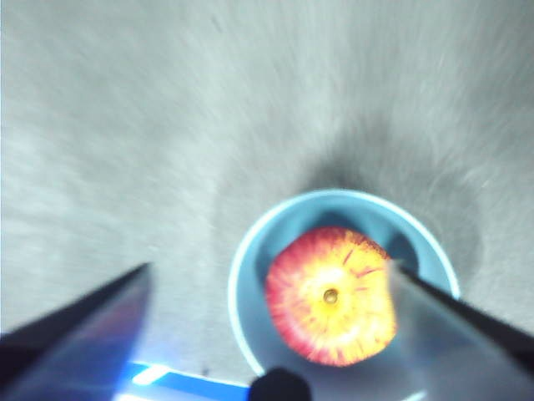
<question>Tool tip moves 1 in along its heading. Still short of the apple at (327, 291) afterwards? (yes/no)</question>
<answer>Yes</answer>
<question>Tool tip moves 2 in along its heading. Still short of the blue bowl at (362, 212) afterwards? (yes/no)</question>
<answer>Yes</answer>
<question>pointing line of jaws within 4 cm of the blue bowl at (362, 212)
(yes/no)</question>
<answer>No</answer>
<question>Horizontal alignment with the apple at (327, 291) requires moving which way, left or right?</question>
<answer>Right, that's it.</answer>
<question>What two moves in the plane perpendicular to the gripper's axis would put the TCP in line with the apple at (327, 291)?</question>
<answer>Move the gripper 1.1 in to the right and 1.6 in down.</answer>
